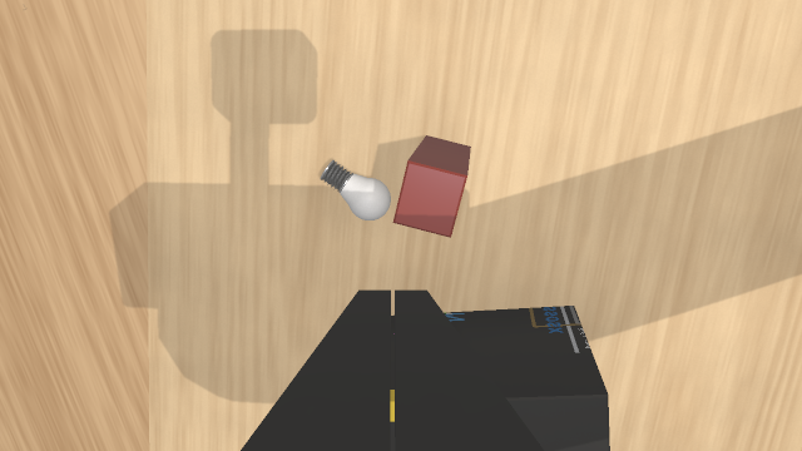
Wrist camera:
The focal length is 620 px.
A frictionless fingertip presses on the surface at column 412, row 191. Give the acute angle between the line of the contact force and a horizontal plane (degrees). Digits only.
90
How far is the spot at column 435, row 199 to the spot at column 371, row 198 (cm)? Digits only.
7.0
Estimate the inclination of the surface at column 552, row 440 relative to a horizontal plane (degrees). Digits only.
0
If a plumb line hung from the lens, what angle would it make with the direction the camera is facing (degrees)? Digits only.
16
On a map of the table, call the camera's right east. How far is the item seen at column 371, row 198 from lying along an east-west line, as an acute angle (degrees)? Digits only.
34
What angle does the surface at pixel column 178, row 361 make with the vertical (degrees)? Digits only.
90
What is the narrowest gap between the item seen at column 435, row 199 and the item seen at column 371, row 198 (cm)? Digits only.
1.2
